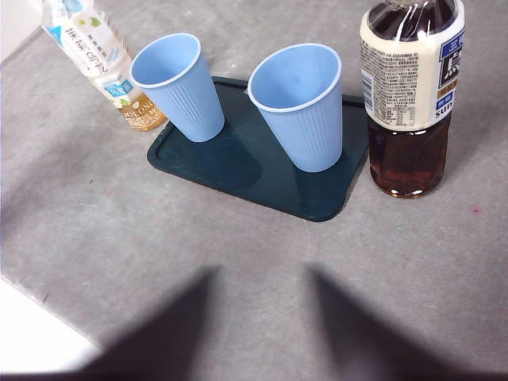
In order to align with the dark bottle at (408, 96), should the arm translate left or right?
Right
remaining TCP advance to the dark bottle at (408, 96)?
13.7 centimeters
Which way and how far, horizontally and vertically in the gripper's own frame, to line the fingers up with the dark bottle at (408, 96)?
Right: 9.6 centimeters, up: 4.4 centimeters
